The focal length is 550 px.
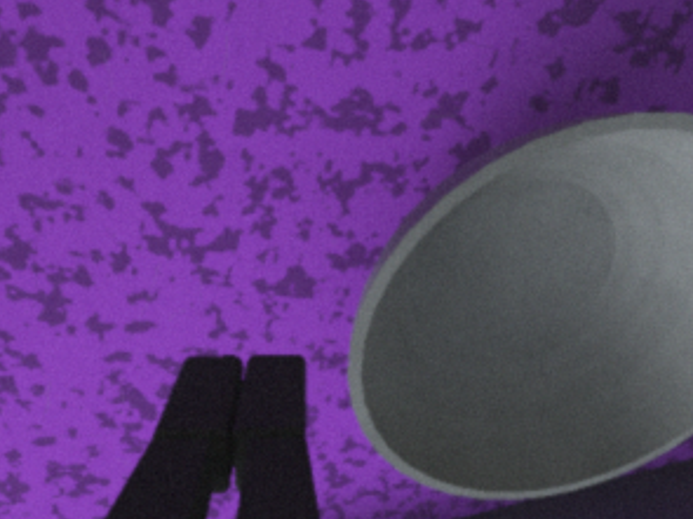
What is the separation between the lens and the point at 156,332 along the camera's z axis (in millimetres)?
150

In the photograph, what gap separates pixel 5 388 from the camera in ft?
0.496

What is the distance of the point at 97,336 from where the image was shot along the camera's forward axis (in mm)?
148

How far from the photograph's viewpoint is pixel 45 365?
15.0cm

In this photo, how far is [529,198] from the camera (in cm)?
14.4

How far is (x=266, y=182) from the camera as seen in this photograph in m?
0.134

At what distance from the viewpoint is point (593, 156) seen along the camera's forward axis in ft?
0.435

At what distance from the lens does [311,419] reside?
0.580ft

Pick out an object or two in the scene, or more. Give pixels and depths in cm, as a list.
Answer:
- bowl (579, 304): 16.5 cm
